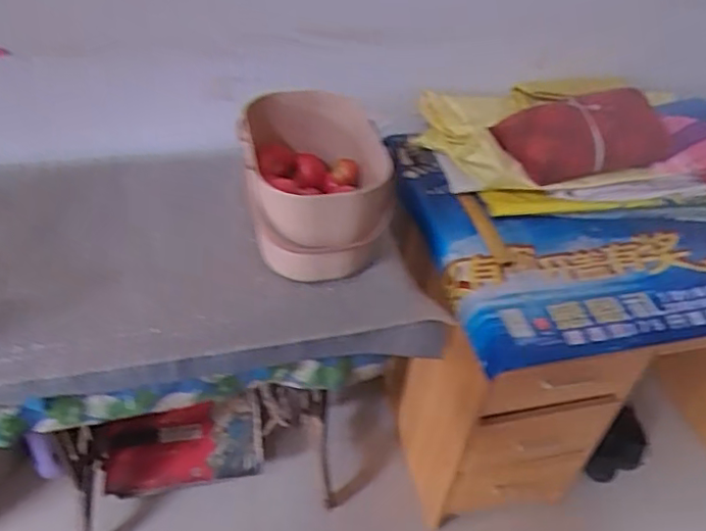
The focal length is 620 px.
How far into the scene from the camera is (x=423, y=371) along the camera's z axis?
4.369 ft

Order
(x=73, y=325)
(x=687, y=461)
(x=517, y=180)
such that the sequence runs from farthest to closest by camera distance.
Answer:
(x=687, y=461) → (x=517, y=180) → (x=73, y=325)

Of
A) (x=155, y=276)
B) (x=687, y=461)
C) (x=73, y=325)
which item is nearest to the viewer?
(x=73, y=325)

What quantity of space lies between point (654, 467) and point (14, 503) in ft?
5.259

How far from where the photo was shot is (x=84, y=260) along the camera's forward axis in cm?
90.6

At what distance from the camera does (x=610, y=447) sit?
1416mm

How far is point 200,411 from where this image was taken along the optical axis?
1.472 metres

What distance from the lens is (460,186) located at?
113.0 centimetres

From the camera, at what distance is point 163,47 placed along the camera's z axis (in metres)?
1.082

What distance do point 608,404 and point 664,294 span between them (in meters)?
0.284

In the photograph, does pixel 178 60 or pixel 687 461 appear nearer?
pixel 178 60

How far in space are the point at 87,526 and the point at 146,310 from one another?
682mm

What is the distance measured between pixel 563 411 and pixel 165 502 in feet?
2.796

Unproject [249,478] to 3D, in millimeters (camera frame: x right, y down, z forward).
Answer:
(-231, 475, 1389)

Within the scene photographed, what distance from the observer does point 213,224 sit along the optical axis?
39.36 inches

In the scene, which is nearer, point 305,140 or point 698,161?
point 305,140

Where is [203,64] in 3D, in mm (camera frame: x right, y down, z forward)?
(-260, -349, 1082)

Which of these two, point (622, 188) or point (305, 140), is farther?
point (622, 188)

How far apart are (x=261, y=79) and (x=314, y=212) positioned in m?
0.388

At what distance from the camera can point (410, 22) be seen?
116.5cm

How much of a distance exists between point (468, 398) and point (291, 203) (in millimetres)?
559

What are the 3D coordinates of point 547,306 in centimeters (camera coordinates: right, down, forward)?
(30.0, 6.4, 96.0)

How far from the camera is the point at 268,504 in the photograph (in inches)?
54.51
